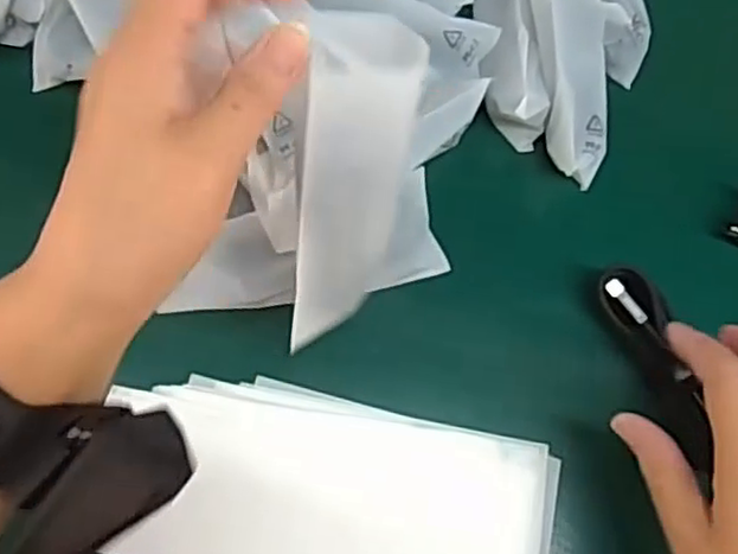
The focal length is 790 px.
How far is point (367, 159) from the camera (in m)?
0.299
